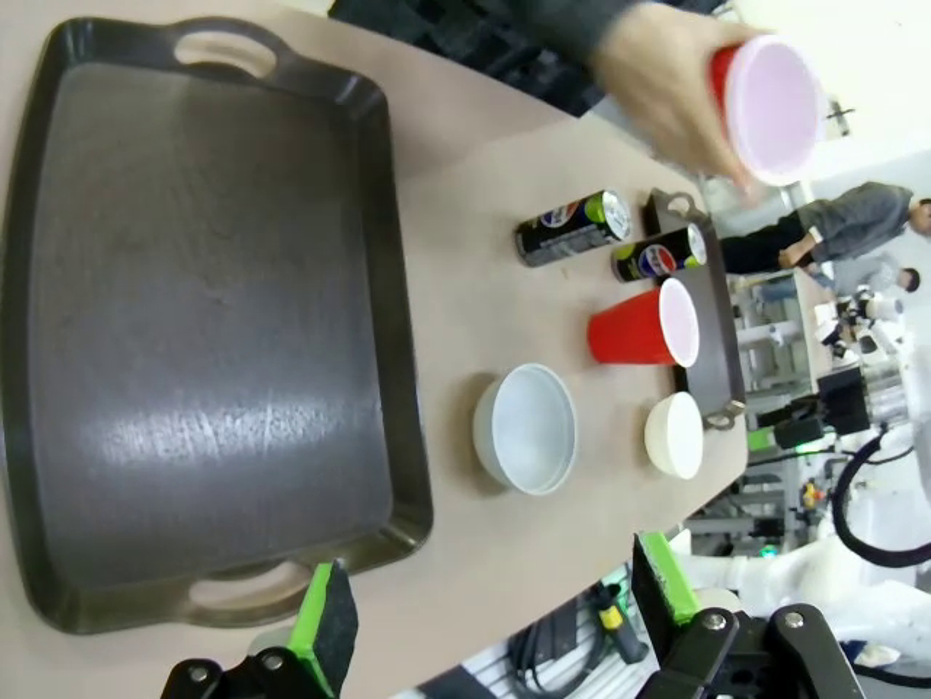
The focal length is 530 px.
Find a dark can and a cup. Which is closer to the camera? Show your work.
Dark can: at (592, 222), depth ≈ 46.2 cm
Cup: at (650, 328), depth ≈ 53.1 cm
Comparison: 46.2 < 53.1
Closer: dark can
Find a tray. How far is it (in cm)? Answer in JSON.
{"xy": [211, 418], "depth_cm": 30.3}
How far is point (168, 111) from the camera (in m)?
0.300
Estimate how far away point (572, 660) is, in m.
0.728
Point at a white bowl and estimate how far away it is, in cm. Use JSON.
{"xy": [525, 437], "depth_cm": 48.8}
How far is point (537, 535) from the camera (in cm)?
49.4
